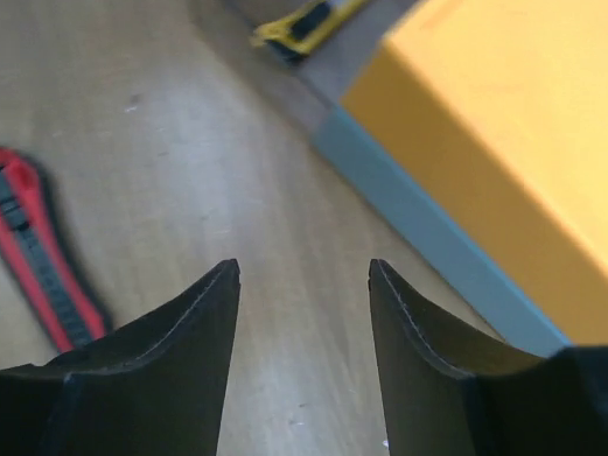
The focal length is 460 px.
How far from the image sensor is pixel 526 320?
27.7 cm

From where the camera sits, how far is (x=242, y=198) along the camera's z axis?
0.998ft

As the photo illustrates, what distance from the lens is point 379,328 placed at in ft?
0.402

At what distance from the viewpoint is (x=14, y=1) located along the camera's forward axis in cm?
29.0

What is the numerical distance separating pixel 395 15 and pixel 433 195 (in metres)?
0.179

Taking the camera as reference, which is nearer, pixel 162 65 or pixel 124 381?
pixel 124 381

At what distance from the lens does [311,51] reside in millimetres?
324

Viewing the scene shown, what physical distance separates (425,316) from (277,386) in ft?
0.725

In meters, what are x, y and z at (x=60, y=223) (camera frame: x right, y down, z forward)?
(-0.147, -0.003, 0.280)

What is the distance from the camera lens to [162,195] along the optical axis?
0.295 meters

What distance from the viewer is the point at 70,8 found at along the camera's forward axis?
296 mm

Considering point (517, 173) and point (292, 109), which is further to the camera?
point (292, 109)

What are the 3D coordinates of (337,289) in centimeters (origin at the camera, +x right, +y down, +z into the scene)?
(2.3, 4.1, 31.0)

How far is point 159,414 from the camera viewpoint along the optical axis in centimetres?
7.8

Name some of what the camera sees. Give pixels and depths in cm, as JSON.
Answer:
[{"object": "red knife", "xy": [33, 250], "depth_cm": 26.1}]

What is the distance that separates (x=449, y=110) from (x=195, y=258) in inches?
7.27

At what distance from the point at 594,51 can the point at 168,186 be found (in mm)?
245

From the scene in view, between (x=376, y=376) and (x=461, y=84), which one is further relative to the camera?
(x=376, y=376)
